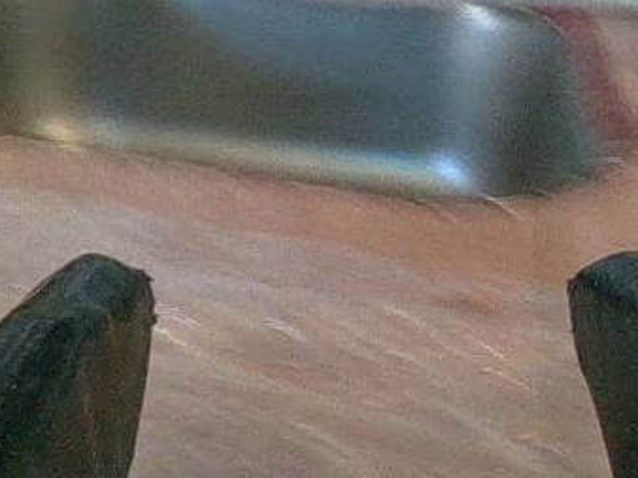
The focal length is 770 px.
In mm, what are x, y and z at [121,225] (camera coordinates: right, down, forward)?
(-55, -4, 213)

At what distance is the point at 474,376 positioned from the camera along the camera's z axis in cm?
16.4

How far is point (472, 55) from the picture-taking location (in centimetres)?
52.4

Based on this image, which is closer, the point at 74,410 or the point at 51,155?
the point at 74,410

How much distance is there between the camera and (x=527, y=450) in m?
0.145

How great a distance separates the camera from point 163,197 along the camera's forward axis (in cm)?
22.9

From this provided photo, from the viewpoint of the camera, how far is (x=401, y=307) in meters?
0.185

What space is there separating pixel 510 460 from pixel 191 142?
49.2 centimetres

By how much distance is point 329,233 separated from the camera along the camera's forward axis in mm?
214

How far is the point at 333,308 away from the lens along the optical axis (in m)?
0.182

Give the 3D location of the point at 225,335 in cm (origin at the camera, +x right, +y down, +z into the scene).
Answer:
(-2.1, 2.2, 17.1)

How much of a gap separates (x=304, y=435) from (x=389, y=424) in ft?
0.056

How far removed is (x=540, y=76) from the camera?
485 mm

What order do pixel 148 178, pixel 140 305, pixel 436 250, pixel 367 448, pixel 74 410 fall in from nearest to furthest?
pixel 74 410, pixel 140 305, pixel 367 448, pixel 436 250, pixel 148 178

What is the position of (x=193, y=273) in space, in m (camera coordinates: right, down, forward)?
(-0.032, 0.009, 0.193)

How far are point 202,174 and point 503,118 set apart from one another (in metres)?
0.329

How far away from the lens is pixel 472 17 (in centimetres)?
51.4

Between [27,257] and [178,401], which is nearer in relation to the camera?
[178,401]

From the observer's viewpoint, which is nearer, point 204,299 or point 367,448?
point 367,448

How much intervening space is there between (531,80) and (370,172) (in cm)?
14.0

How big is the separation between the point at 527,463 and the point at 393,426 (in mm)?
26

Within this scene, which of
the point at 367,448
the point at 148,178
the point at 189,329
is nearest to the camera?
the point at 367,448

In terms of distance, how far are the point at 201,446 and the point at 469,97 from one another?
1.439 feet
